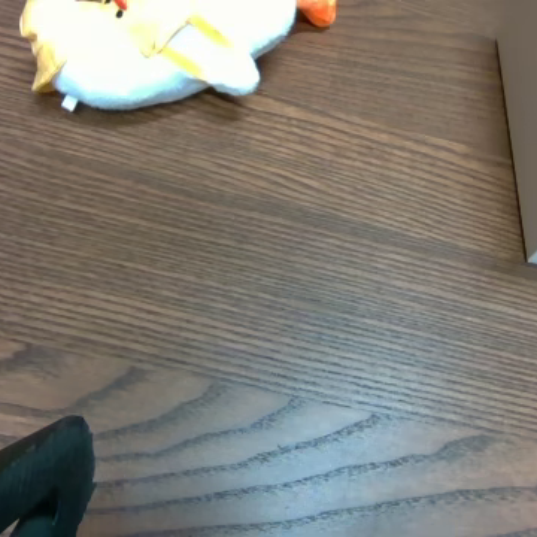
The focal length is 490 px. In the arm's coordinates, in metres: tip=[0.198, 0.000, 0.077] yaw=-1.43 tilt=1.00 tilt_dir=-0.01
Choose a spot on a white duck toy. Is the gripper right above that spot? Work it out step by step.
White duck toy: pixel (129, 52)
Spot straight below the gripper: (272, 488)
Error right in the picture ≈ -0.079 m
Error up in the picture ≈ 0.171 m
Picture right, in the arm's axes = (cos(yaw), sin(yaw)) = (cos(-1.43), sin(-1.43)) = (0.140, -0.990)
Picture up, in the arm's axes = (-sin(yaw), cos(yaw)) = (0.990, 0.140)
Move = error right * picture right + error up * picture up = -0.079 * (0.140, -0.990) + 0.171 * (0.990, 0.140) = (0.158, 0.102) m
Target = tip + move = (0.198, 0.000) + (0.158, 0.102) = (0.356, 0.102) m
Length of the move = sqrt(0.158^2 + 0.102^2) = 0.188 m
Lined up (within 0.02 m)? 0.188 >= 0.02, so no
